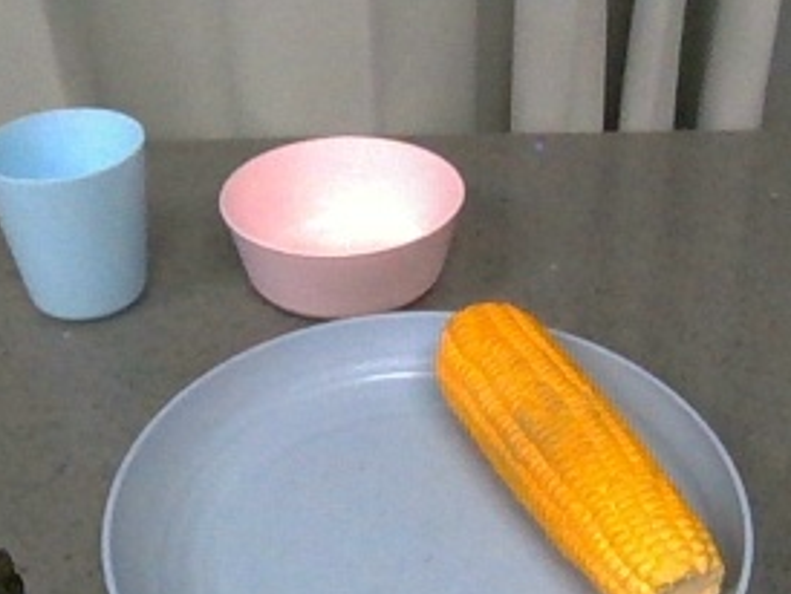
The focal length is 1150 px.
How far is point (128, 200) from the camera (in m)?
0.529
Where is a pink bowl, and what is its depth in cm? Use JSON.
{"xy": [344, 220], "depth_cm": 61.2}
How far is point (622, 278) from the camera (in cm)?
58.4
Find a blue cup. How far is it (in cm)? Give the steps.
Pixel: (47, 154)
Endpoints: (57, 111), (65, 319)
Size in the image = sqrt((65 - 57)^2 + (319 - 111)^2) = 208 px
Actual size ≈ 10.2 cm
Depth = focal length * actual size / size in the image = 1150 * 10.2 / 208 = 56.4 cm
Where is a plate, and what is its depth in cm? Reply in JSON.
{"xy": [324, 572], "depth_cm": 40.9}
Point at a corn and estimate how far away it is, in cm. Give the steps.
Pixel: (555, 436)
Endpoints: (525, 508), (629, 425)
Size in the image = sqrt((629 - 525)^2 + (508 - 425)^2) = 133 px
Actual size ≈ 4.7 cm
Depth = focal length * actual size / size in the image = 1150 * 4.7 / 133 = 40.6 cm
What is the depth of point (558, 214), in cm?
64.2
